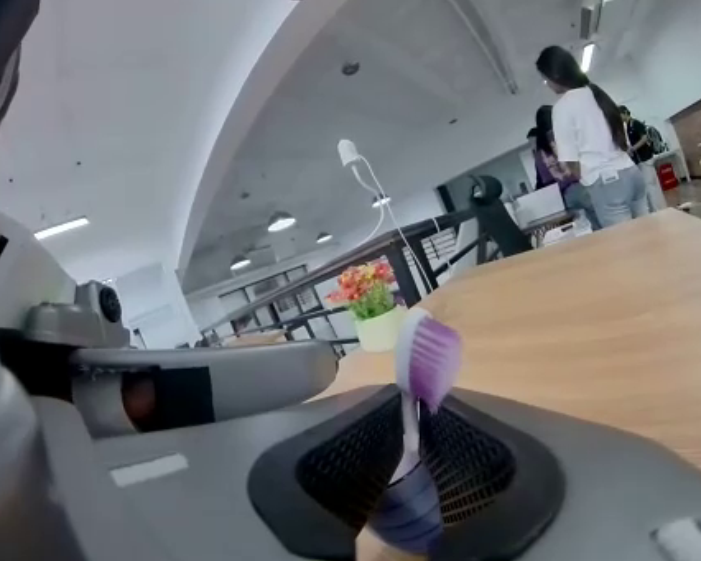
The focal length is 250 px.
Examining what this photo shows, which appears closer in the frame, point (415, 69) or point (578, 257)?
point (578, 257)

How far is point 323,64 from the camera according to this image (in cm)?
238.4

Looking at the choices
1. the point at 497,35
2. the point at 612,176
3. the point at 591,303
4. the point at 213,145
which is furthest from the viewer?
the point at 497,35

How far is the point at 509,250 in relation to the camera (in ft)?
3.573

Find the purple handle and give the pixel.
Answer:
(408, 507)

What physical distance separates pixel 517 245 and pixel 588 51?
14.429ft

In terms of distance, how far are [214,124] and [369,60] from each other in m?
2.184

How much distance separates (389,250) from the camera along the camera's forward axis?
0.912 m

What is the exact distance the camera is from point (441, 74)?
296.7 centimetres

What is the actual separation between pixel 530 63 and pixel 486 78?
0.979 metres

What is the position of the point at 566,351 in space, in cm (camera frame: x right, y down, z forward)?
(24.7, 9.2, 21.9)

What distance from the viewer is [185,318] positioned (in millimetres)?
4115

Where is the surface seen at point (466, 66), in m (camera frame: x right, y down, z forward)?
(1.666, -3.425, 2.812)

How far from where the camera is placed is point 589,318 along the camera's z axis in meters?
0.237

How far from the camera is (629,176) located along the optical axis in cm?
59.4

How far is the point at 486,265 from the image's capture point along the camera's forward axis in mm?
789

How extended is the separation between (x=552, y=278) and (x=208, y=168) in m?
2.383

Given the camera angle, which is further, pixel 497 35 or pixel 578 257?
pixel 497 35
